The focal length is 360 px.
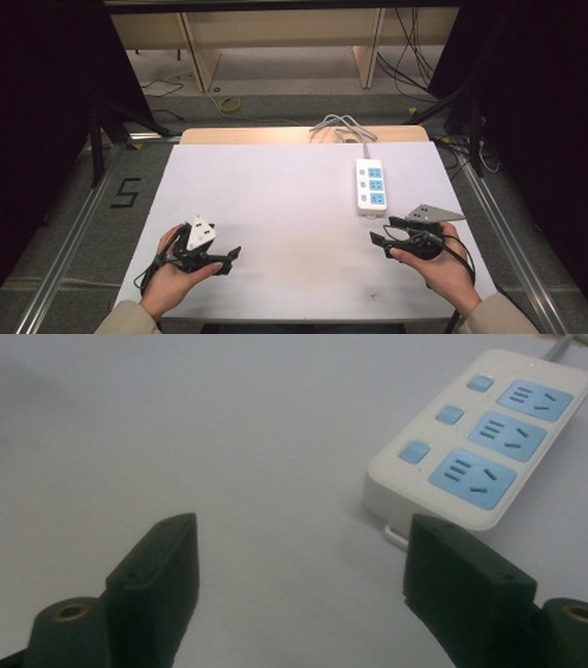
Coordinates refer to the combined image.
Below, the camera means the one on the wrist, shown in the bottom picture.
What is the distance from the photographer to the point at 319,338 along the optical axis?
1.180 ft

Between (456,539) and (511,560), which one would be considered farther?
(511,560)

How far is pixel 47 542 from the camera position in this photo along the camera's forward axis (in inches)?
8.44

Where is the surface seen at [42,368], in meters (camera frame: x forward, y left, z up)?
(0.353, 0.253, 0.134)

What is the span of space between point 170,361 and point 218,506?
0.195 metres

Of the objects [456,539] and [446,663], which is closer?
[456,539]

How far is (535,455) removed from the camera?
20.3cm

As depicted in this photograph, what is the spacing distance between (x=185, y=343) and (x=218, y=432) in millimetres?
152

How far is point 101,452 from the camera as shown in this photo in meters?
0.267

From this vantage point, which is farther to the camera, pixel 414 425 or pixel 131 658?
pixel 414 425

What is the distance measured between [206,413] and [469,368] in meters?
0.195

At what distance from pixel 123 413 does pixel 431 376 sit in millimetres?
257

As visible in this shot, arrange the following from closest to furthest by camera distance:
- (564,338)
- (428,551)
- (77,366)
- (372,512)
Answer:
(428,551)
(372,512)
(564,338)
(77,366)

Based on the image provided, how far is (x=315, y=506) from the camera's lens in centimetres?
22.6

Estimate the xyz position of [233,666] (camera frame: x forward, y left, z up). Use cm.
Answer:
(16.5, 2.8, -7.8)

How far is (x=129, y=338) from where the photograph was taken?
1.253 ft

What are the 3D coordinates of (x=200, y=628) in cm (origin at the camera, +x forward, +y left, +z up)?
(17.8, 4.7, -6.4)

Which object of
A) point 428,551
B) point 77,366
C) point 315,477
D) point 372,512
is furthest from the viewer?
point 77,366

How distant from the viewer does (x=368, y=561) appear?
0.655 ft

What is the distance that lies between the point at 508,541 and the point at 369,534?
7.4 centimetres

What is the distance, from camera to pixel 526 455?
20.3cm

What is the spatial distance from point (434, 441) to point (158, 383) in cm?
24.1

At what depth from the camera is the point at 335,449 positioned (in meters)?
0.259
